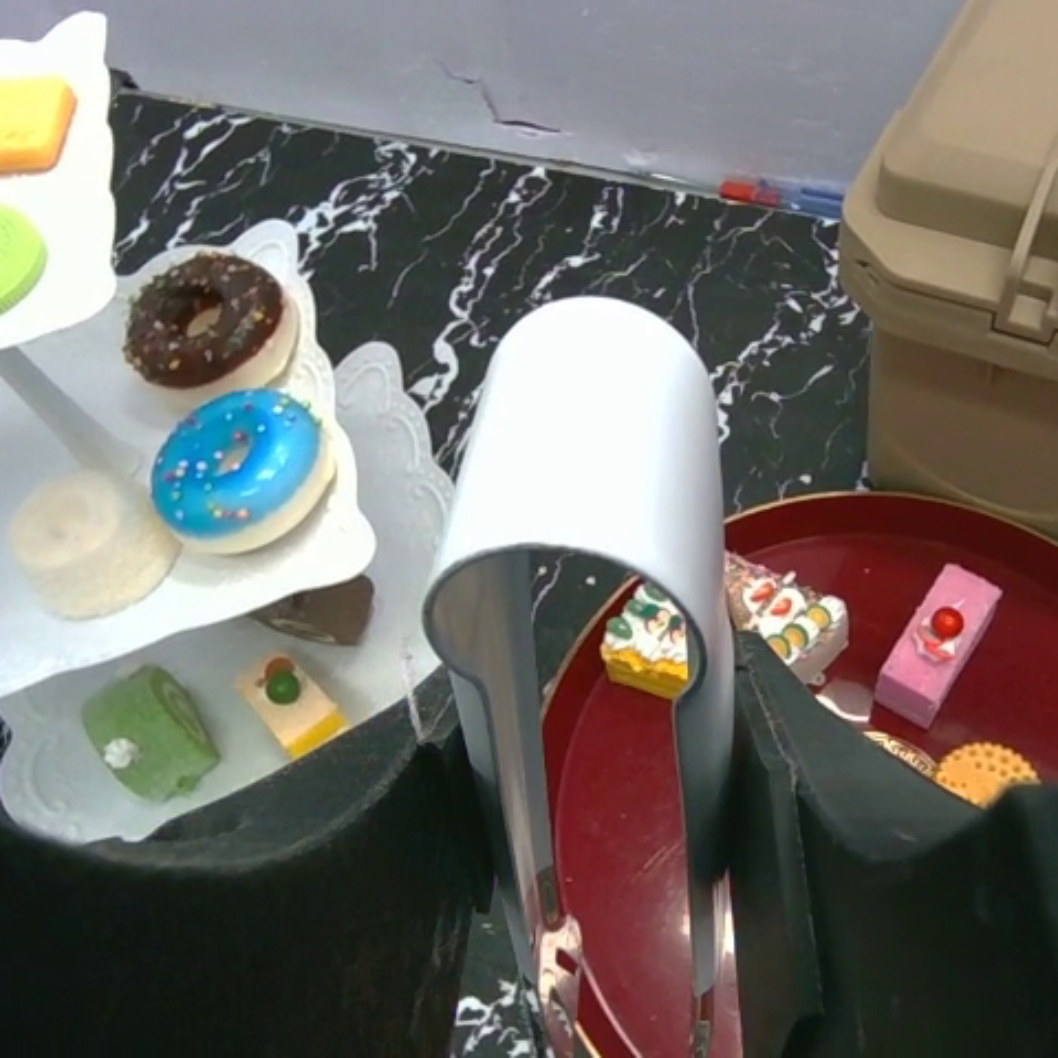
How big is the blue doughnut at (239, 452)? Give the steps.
Physical span ~ 6.5 cm
Edge pixels: (157, 512), (309, 411)
Span in pixels = sqrt((309 - 157)**2 + (512 - 411)**2) = 182 px
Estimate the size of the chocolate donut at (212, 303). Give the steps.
Physical span ~ 6.2 cm
Edge pixels: (143, 377), (256, 265)
Span in pixels = sqrt((256 - 143)**2 + (377 - 265)**2) = 159 px
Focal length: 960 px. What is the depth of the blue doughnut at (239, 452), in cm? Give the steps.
Depth = focal length * physical span / span in pixels = 960 * 6.5 / 182 = 34.3 cm
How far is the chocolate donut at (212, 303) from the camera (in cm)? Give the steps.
Depth = focal length * physical span / span in pixels = 960 * 6.2 / 159 = 37.4 cm
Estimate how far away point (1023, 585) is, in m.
0.462
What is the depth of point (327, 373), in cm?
38.6
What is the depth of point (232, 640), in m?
0.493
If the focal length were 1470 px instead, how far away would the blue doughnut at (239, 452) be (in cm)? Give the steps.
Depth = focal length * physical span / span in pixels = 1470 * 6.5 / 182 = 52.5 cm
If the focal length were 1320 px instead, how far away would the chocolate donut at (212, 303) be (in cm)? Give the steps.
Depth = focal length * physical span / span in pixels = 1320 * 6.2 / 159 = 51.5 cm
